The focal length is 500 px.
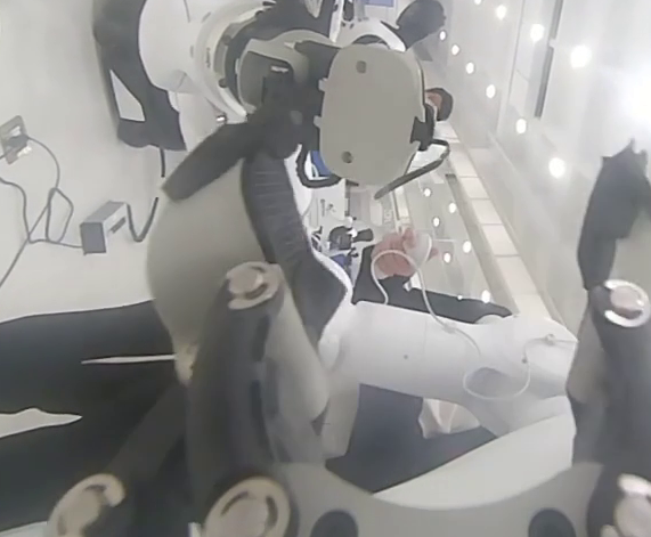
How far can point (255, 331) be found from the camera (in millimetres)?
93

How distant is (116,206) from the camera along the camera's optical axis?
2528mm

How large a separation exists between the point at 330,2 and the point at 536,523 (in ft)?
0.997

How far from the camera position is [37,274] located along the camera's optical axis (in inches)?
81.83

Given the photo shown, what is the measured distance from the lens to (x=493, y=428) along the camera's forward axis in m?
0.581

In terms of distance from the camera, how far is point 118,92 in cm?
245.8

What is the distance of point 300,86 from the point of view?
0.229 metres

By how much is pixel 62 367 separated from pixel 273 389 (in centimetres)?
106.3

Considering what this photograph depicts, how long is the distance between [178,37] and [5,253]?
5.850 feet

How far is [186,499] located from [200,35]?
0.295 meters

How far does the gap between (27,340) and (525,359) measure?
2.953 ft

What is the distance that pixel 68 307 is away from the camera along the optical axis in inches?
90.95

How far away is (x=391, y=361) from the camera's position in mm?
600

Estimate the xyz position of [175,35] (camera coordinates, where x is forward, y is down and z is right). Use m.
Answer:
(0.345, -0.154, -0.093)

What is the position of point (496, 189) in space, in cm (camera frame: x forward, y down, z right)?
(651.9, -106.3, 235.7)

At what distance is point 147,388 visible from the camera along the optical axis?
953 millimetres

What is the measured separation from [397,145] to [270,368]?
5.35 inches

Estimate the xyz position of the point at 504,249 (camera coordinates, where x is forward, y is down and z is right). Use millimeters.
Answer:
(6132, -237, 2294)
